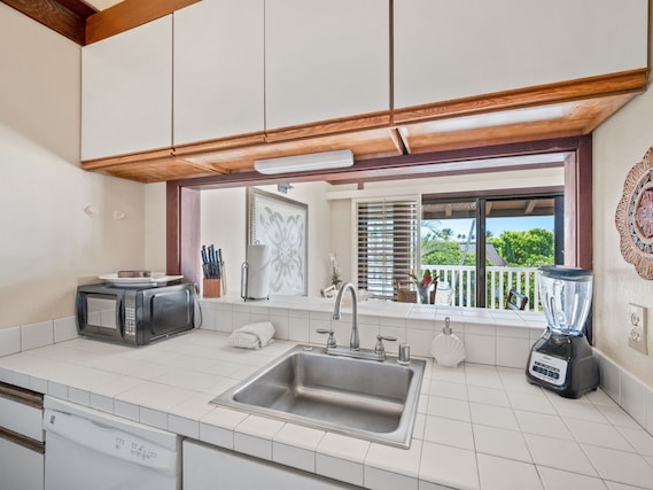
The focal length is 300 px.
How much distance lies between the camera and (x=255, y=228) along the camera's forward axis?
2287 mm

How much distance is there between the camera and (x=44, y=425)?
1086 millimetres

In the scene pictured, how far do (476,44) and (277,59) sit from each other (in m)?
0.70

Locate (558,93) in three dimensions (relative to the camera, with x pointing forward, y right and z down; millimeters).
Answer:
(780, 639, -417)

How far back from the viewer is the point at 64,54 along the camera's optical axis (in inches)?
59.0

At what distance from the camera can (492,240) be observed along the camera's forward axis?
3.65m

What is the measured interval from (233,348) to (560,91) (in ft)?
4.99

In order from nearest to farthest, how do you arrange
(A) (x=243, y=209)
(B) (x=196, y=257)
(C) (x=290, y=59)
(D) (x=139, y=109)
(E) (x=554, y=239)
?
(C) (x=290, y=59)
(D) (x=139, y=109)
(B) (x=196, y=257)
(A) (x=243, y=209)
(E) (x=554, y=239)

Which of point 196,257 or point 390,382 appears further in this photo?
point 196,257

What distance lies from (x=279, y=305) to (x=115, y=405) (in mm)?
743

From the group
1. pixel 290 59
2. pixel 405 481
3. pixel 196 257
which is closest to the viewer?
pixel 405 481

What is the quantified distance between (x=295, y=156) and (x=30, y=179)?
1.17 meters

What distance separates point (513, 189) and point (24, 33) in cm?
415

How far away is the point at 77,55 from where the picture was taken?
61.1 inches

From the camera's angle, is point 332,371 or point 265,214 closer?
point 332,371

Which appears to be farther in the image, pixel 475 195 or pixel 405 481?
pixel 475 195

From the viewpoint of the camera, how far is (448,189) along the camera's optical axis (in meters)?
3.76

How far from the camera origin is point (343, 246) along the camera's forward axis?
446 centimetres

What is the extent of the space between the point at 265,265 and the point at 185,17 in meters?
1.20

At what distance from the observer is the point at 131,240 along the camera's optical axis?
1.81 meters

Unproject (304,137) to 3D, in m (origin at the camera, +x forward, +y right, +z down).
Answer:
(1.10, -0.08, -0.40)

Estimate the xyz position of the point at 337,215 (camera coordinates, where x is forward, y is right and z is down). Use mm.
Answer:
(4500, 188, -455)

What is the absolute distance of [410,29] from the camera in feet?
3.03
